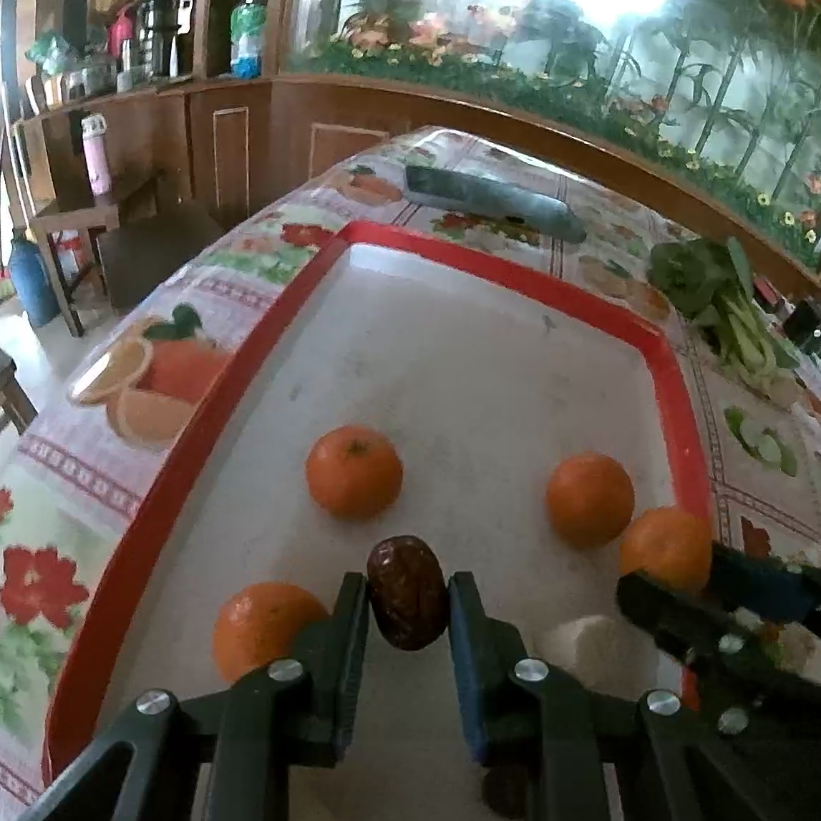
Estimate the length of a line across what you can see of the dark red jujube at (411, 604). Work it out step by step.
True size ≈ 3.2 cm
Edge pixels: (391, 536), (424, 648)
Size in pixels = √((424 − 391)² + (648 − 536)²) = 117 px
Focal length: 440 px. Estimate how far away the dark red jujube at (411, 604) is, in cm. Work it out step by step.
Depth = focal length × true size / size in pixels = 440 × 3.2 / 117 = 12.0 cm
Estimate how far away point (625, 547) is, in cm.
13.8
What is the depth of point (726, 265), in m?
0.295
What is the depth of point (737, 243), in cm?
30.3
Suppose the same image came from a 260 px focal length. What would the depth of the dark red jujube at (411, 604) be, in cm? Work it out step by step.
Depth = focal length × true size / size in pixels = 260 × 3.2 / 117 = 7.1 cm
